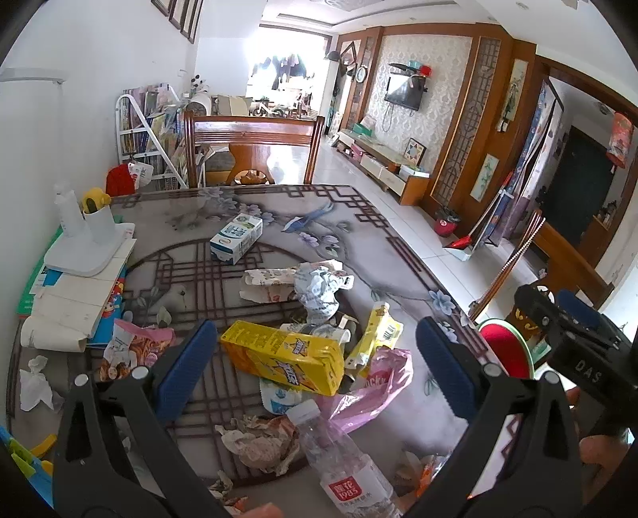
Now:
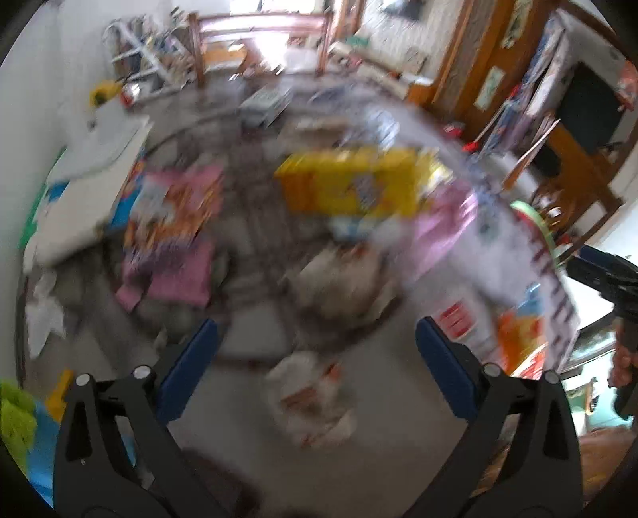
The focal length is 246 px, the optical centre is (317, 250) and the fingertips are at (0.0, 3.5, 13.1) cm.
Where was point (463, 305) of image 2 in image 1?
[354, 479]
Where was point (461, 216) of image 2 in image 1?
[396, 383]
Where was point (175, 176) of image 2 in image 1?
[139, 329]
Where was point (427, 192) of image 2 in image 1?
[361, 363]
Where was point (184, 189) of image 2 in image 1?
[144, 342]
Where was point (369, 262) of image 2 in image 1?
[282, 433]
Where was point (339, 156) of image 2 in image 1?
[269, 340]
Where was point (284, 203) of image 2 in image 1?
[230, 360]
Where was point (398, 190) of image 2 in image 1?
[317, 378]
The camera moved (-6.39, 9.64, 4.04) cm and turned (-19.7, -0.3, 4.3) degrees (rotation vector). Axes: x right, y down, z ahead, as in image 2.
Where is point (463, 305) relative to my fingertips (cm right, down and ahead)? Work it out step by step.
Same point in image 1: (354, 479)
Lens distortion: significant, but it mostly cancels in the depth
Without the rotation = (354, 479) rotated by (19.7, 0.3, -4.3) degrees = (359, 353)
Shift in x = 359 - 463 = -104 px
Pixels from centre = 359 - 317 = 42 px
Depth = (focal length * move right - pixels from centre * move ahead) / shift = (246 * (-6.39) - 42 * 4.04) / (-104) = (-1571.94 - 169.68) / (-104) = -1741.62 / (-104) = 16.7 cm
Right of the camera ≈ 11.6 cm
Down from the camera ≈ 4.4 cm
Offset = (right, down, depth) - fingertips = (11.6, 4.4, 16.7) - (0.0, 3.5, 13.1) = (11.6, 0.9, 3.6) cm
Between the fingers? no
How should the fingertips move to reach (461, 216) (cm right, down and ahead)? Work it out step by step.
Same point in image 1: (396, 383)
Lens distortion: too large to triangulate
Estimated depth ≈ 23.6 cm
Right of the camera ≈ 15.9 cm
Down from the camera ≈ -3.7 cm
Offset = (right, down, depth) - fingertips = (15.9, -3.7, 23.6) - (0.0, 3.5, 13.1) = (15.9, -7.2, 10.5) cm
Between the fingers? no
